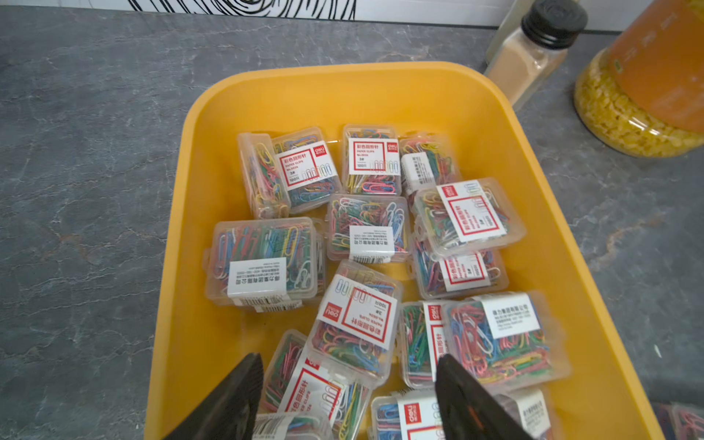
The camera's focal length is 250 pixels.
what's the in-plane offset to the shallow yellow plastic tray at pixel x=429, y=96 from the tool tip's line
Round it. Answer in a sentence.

Move the gripper 7 cm to the right and 8 cm up.

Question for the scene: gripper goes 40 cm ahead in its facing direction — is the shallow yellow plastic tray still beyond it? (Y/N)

N

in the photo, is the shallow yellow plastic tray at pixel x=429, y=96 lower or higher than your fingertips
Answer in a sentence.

The shallow yellow plastic tray at pixel x=429, y=96 is higher in the photo.

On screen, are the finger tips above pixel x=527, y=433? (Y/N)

Y.

